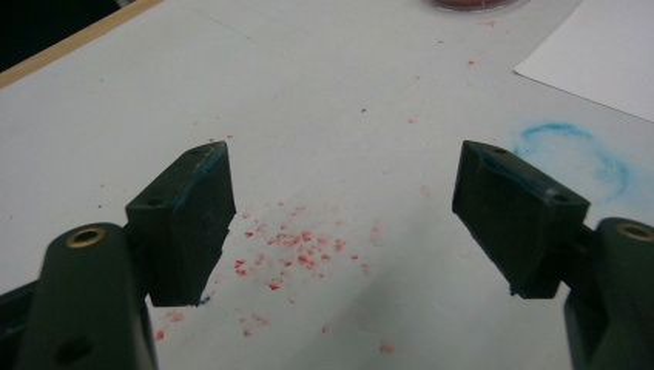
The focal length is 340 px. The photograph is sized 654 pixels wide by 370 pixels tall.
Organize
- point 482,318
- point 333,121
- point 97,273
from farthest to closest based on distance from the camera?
point 333,121
point 482,318
point 97,273

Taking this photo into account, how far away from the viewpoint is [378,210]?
0.159 m

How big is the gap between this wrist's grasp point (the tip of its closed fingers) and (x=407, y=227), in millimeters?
59

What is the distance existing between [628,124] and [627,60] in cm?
4.8

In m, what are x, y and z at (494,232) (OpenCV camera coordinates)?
(0.046, 0.013, 0.092)

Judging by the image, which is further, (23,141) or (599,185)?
(23,141)

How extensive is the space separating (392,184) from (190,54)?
211 mm

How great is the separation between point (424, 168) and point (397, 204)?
0.082 feet

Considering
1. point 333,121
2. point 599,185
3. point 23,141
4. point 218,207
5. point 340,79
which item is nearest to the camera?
point 218,207

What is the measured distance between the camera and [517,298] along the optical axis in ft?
0.413

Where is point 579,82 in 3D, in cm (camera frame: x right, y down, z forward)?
(13.7, -5.6, 18.0)

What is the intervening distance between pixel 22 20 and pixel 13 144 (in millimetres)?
1371

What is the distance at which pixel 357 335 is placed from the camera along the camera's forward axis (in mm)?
129

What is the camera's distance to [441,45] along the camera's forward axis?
8.65 inches

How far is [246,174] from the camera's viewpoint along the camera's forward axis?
186 mm

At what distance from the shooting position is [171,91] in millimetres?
248

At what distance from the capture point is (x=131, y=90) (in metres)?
0.259

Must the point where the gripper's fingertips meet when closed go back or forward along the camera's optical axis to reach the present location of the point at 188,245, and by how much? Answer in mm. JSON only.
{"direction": "back", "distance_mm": 28}

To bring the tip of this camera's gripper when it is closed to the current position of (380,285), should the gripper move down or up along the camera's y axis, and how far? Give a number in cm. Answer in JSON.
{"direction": "down", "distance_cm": 4.6}

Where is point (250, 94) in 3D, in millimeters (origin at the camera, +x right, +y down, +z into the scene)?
(-52, -62, 228)

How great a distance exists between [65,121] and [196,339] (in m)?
0.216

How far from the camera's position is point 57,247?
0.069m

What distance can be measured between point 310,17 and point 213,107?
0.114 metres

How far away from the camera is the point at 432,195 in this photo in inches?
6.22

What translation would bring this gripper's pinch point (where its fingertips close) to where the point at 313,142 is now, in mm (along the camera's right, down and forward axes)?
(-12, -20, 84)

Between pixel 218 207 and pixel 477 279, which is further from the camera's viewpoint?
pixel 477 279

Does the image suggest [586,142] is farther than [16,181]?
No
